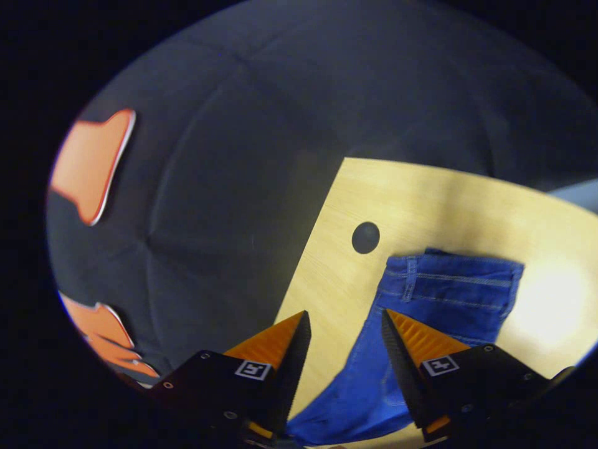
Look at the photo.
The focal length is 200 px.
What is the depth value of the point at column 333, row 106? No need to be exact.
approximately 32 cm
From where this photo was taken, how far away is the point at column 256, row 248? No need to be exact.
approximately 38 cm
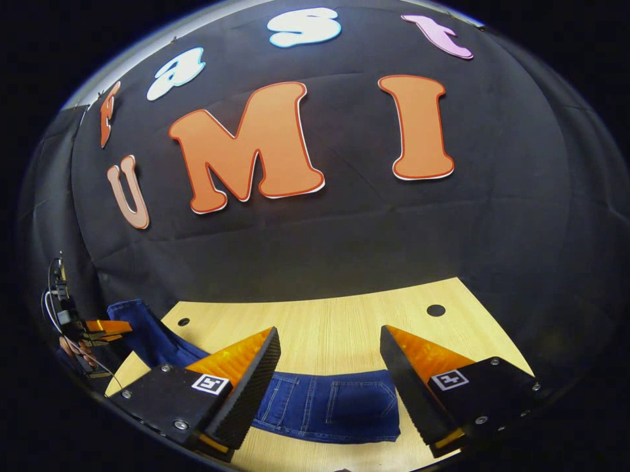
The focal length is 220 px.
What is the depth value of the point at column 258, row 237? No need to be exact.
approximately 53 cm
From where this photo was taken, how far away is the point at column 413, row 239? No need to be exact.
approximately 49 cm
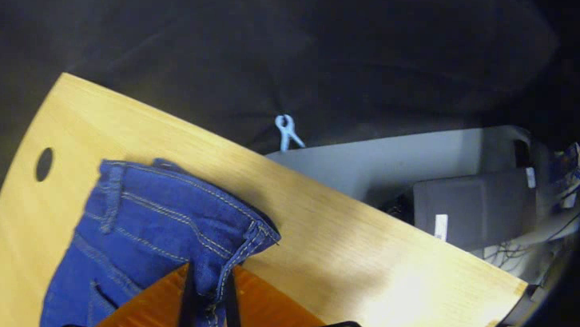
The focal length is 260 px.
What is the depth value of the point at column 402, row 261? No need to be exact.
approximately 18 cm
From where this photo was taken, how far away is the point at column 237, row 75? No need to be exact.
approximately 49 cm
